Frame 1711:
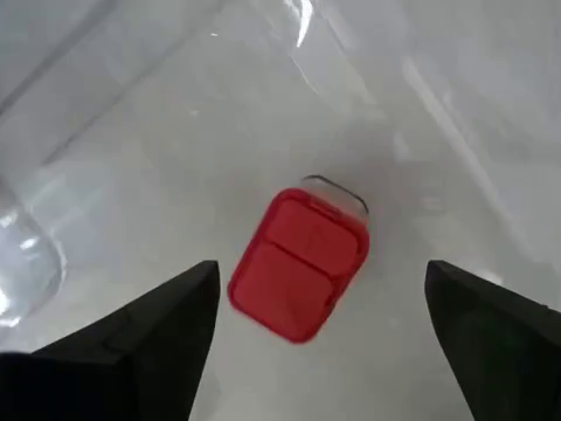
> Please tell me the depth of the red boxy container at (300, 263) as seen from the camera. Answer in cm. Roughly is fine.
16
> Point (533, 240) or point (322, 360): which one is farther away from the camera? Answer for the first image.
point (322, 360)
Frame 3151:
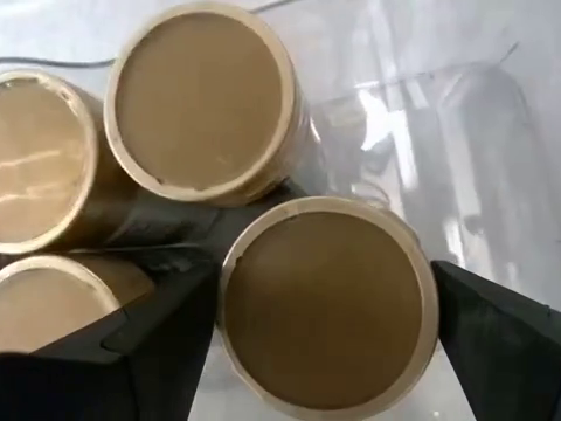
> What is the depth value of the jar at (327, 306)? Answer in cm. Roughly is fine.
9
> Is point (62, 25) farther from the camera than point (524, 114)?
Yes.
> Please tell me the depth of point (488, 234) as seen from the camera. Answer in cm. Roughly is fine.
19
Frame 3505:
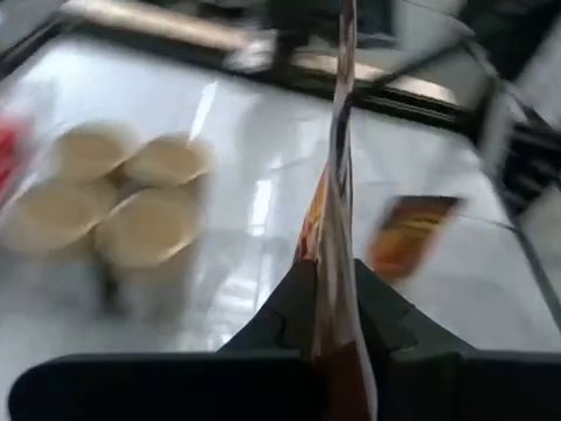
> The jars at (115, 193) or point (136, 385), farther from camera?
jars at (115, 193)
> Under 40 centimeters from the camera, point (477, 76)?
No.
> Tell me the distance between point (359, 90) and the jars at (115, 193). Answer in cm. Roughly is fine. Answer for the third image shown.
51
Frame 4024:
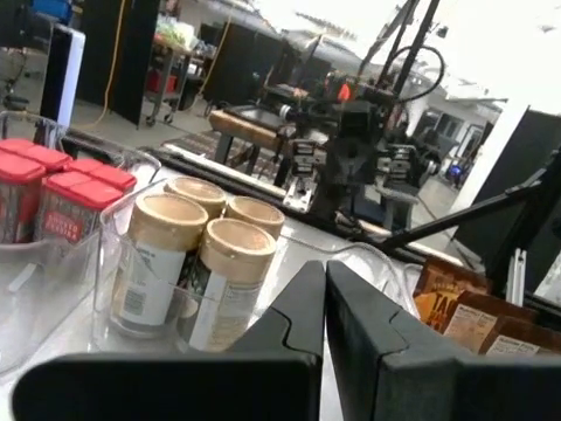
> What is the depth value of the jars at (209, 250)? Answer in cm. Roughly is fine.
29
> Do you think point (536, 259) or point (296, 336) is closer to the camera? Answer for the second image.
point (296, 336)
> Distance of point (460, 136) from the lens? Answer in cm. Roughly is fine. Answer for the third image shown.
67
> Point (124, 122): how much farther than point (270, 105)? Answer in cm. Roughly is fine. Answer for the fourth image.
197
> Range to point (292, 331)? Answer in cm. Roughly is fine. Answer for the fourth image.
6
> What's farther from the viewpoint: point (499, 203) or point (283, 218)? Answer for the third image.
point (499, 203)
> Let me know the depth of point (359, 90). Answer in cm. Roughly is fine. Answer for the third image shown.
66
